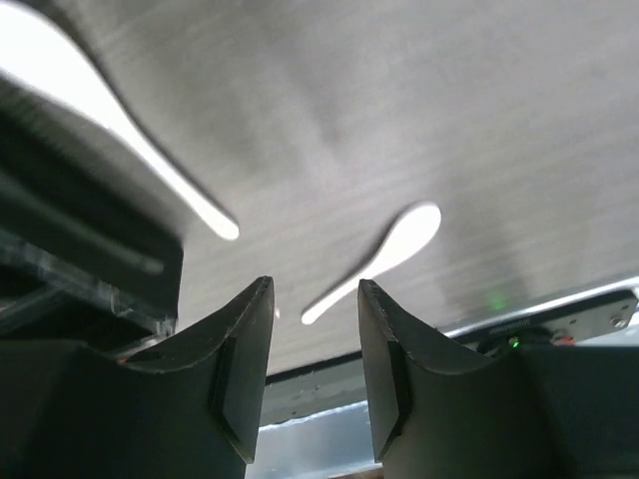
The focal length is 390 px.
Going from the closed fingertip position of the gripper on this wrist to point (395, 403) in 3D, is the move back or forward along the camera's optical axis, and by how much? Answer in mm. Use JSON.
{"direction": "back", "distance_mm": 76}

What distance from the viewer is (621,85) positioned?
6.47 inches

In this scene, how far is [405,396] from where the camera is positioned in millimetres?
67

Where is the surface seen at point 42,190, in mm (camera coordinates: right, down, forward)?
(-100, -18, 139)

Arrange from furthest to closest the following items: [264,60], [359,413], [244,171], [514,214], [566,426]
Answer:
1. [359,413]
2. [514,214]
3. [244,171]
4. [264,60]
5. [566,426]

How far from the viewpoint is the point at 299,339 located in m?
0.312

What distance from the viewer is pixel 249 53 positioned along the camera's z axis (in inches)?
5.38

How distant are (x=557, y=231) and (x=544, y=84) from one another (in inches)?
4.46

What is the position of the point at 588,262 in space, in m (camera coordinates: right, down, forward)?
(0.190, 0.017, 0.274)

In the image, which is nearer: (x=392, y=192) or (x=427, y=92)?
(x=427, y=92)

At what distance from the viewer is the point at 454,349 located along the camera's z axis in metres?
0.082

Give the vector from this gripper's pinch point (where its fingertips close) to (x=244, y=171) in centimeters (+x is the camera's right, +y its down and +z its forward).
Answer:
(-3.2, -4.9, 2.7)

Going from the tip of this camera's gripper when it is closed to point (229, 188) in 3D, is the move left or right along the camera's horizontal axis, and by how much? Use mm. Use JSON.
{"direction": "left", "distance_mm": 40}

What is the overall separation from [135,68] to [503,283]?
26.3cm

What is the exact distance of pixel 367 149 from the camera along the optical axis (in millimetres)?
175

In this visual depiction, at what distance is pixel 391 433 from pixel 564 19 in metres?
0.153

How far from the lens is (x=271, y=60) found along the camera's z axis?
5.49 inches

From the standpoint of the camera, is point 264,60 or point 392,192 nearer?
point 264,60

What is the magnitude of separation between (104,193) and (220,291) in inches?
3.86

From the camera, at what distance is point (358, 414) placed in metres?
0.479

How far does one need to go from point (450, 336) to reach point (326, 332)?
0.116 meters

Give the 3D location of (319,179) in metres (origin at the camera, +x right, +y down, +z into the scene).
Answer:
(-0.001, -0.028, 0.185)

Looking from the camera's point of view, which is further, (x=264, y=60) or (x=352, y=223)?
(x=352, y=223)

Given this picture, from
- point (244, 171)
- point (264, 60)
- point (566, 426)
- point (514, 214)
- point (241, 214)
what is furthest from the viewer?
point (514, 214)

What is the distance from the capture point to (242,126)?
159 mm

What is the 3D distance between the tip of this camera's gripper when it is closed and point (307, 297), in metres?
0.118

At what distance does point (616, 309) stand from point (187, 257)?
13.42 inches
